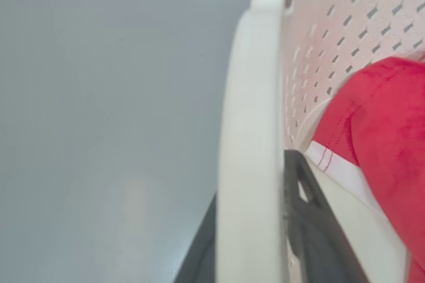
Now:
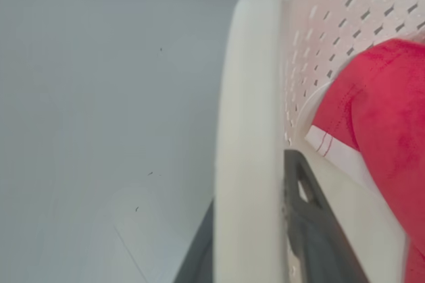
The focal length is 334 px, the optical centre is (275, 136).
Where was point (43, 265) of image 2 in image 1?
[135, 68]
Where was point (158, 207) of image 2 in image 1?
[210, 39]
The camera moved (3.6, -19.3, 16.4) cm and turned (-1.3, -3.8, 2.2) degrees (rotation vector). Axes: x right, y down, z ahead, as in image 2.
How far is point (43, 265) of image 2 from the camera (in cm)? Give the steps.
Same point in image 1: (135, 68)
Lens distortion: too large to triangulate
Depth by eye ≈ 26.2 cm
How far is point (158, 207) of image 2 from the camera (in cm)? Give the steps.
Same point in image 1: (210, 39)
Lens distortion: small
With the camera's turn undone = (210, 39) rotated by (1.3, 3.8, -2.2) degrees = (229, 34)
Shift in y = 34 - 207 = -173 px
Pixels from centre = 34 - 136 = -102 px
Depth = (focal length * move down - pixels from centre * move ahead) / shift = (334 * (-19.3) - (-102) * 16.4) / (-173) = (-6446.2 - (-1672.8)) / (-173) = -4773.4 / (-173) = 27.6 cm
